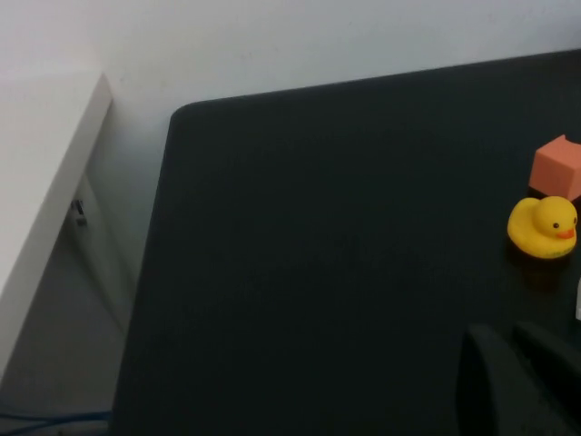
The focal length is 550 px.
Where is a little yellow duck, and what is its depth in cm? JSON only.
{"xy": [541, 224], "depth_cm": 40.7}
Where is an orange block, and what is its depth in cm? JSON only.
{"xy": [556, 174], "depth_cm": 45.3}
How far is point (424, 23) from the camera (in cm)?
63.7
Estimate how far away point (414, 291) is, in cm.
40.3
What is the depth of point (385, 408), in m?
0.33
